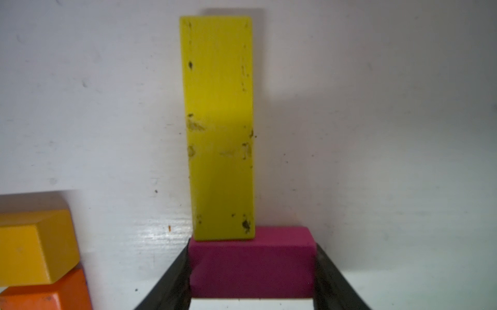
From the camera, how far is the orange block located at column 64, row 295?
3.4 in
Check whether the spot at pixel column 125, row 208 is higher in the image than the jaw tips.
yes
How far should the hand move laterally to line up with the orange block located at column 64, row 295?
3.5 in left
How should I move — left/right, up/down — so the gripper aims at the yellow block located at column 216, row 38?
0.5 in left, then 3.7 in up
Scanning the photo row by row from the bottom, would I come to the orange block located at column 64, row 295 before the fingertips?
yes
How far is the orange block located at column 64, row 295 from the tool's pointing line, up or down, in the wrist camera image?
0.3 in down
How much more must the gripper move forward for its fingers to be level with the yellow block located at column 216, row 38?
0.6 in
